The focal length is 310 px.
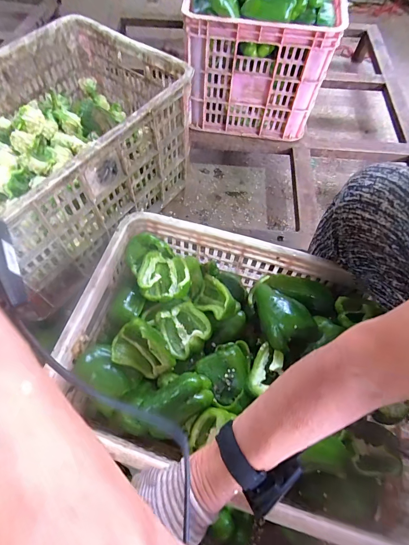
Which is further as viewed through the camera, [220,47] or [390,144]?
[390,144]

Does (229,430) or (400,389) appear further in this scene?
(229,430)

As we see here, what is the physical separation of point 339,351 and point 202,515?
8.64 inches

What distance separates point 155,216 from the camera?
53.7 cm

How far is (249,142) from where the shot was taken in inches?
34.33

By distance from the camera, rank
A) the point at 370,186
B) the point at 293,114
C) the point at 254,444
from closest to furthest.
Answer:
the point at 254,444 < the point at 370,186 < the point at 293,114

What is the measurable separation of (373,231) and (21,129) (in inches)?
24.76

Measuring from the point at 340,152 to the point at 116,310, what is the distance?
76.3 cm

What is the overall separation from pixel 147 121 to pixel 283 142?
0.47m

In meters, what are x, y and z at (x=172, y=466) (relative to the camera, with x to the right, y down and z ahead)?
(-0.037, 0.221, 0.366)

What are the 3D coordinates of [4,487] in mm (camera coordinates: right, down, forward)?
(-65, 69, 102)

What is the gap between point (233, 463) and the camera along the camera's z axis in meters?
0.32

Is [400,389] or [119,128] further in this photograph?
[119,128]

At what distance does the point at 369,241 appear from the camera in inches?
15.29

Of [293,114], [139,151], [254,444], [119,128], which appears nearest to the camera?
[254,444]

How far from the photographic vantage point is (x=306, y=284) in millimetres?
552

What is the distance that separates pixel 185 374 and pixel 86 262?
0.34 m

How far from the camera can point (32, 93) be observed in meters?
0.66

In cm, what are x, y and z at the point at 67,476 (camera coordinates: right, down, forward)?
(-5.0, 7.3, 11.4)

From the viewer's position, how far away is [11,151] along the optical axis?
1.922 feet

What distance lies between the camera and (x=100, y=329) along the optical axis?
1.758 ft

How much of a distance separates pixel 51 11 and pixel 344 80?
1.18 m

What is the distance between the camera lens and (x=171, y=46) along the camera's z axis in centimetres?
124.2
